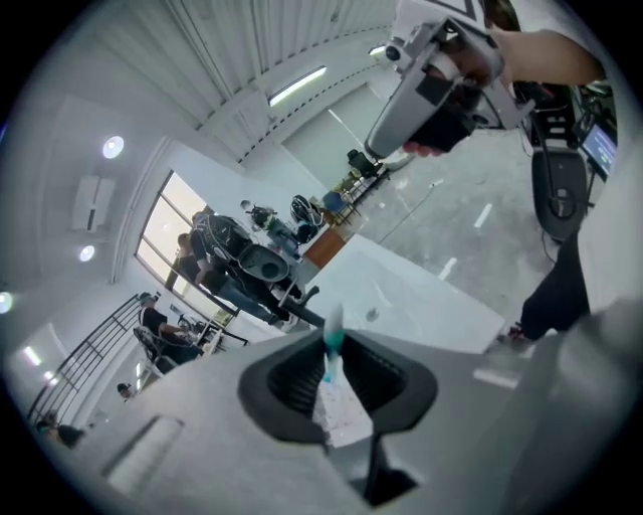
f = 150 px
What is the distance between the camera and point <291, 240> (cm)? Its depth is about 302.9 centimetres.
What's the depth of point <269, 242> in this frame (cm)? Approximately 344.2 centimetres.
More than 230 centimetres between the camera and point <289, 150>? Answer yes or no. Yes
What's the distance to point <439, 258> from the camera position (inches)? Its depth is about 46.0 inches.
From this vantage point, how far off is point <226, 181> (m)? I'd estimate 3.162 metres.
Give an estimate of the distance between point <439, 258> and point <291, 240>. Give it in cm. They're about 254.2 centimetres apart.
